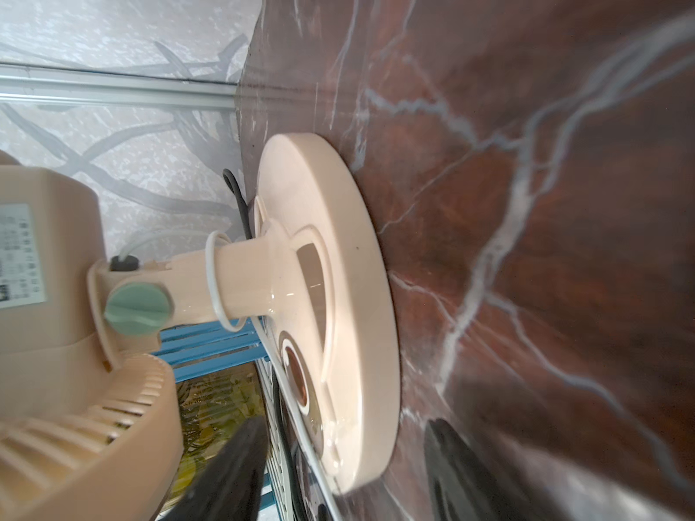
The camera is separated from point x=240, y=110 by 0.38 meters.
Point x=319, y=305 is at a depth of 0.13 meters.
Measured in 3D, the distance from point x=240, y=110 to point x=319, y=305 is 0.35 meters.
